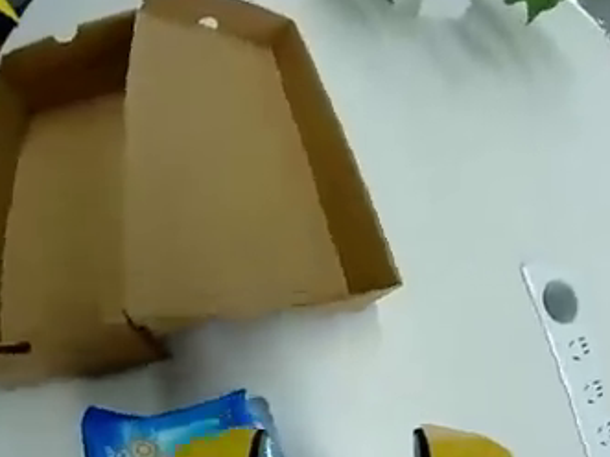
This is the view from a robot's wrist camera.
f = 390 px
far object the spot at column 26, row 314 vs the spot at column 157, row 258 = spot at column 26, row 314
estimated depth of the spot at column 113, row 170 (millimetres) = 313
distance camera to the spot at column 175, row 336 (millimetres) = 250
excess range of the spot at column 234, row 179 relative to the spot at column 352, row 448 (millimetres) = 39
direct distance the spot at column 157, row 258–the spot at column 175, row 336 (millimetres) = 83
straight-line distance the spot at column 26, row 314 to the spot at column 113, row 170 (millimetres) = 144
